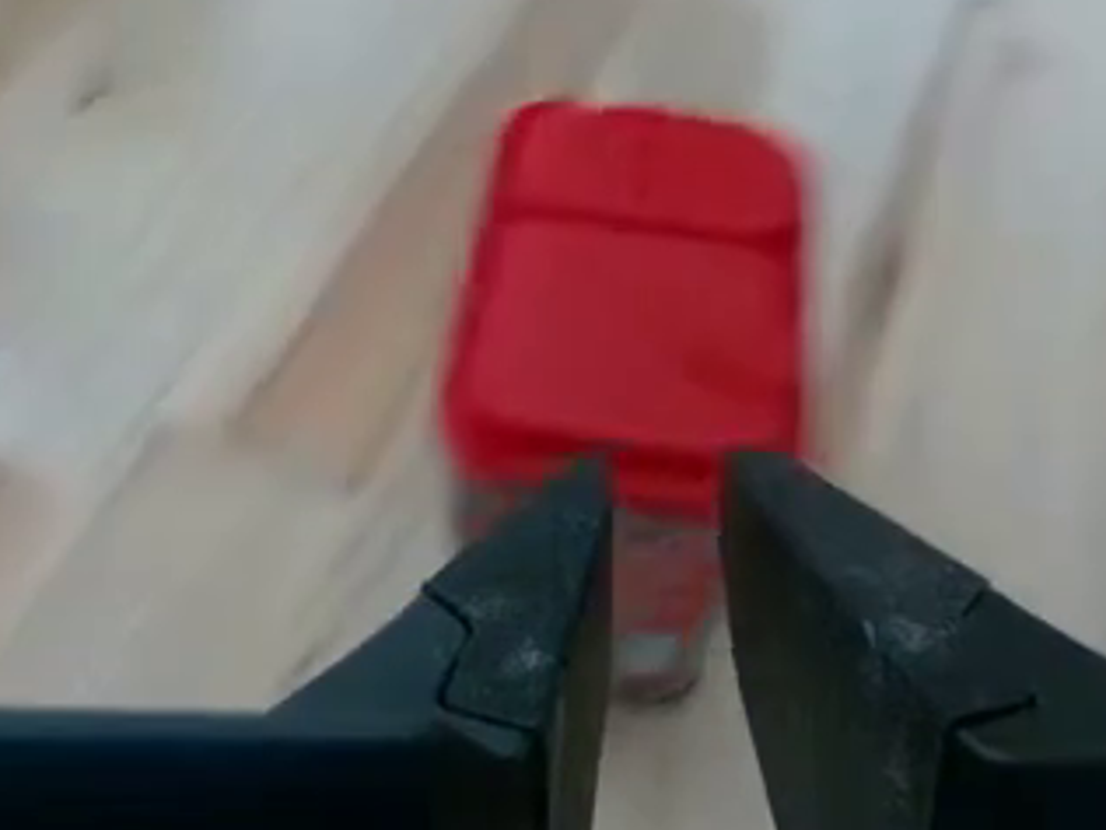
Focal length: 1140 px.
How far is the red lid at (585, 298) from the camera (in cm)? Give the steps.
True size: about 4.5 cm
Endpoints: (468, 277), (798, 337)
Size in the image = sqrt((798 - 468)^2 + (337 - 277)^2) = 335 px
Distance = focal length * true size / size in the image = 1140 * 4.5 / 335 = 15.3 cm
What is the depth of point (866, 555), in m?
0.08
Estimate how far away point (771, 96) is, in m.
0.30
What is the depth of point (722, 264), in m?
0.15
